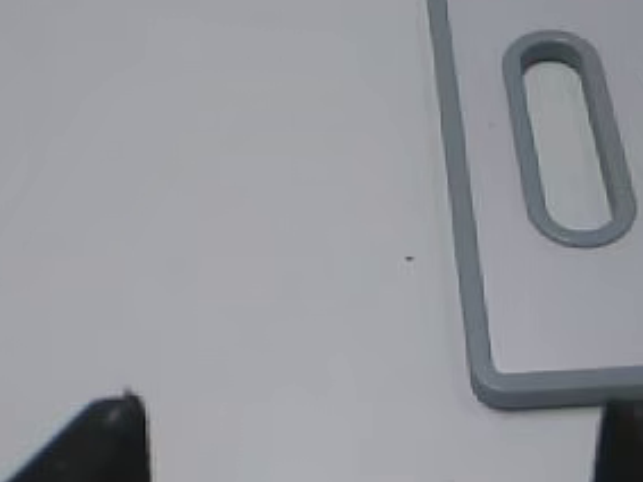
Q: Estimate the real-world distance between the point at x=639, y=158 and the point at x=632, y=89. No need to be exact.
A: approx 36mm
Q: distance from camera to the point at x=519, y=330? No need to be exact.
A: The camera is 385mm from the point at x=519, y=330.
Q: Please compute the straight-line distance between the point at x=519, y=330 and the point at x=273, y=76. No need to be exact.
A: 163mm
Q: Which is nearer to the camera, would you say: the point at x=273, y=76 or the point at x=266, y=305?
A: The point at x=266, y=305 is closest.
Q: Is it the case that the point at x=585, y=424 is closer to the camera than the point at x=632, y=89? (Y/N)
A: Y
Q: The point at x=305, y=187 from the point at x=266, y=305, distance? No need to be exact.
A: Looks like 56mm.
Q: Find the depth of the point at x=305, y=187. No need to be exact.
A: 439mm, roughly.
